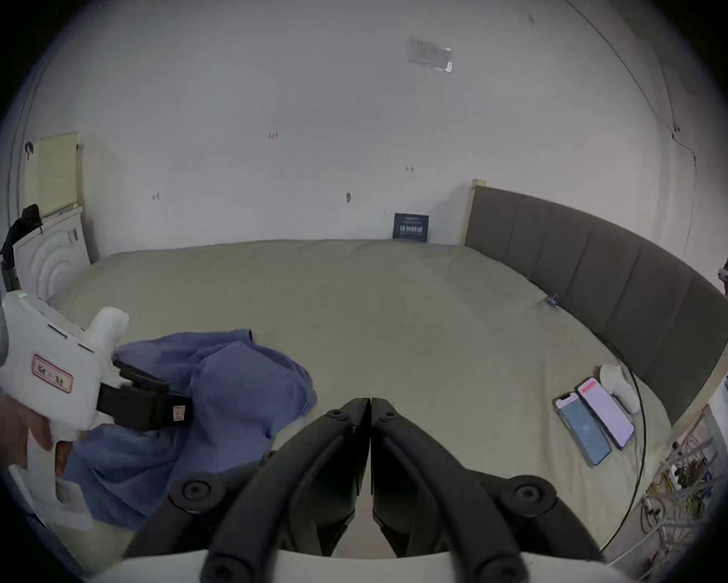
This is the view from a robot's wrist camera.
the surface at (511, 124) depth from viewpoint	860 mm
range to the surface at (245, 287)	528 mm
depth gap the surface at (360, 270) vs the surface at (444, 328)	233 mm
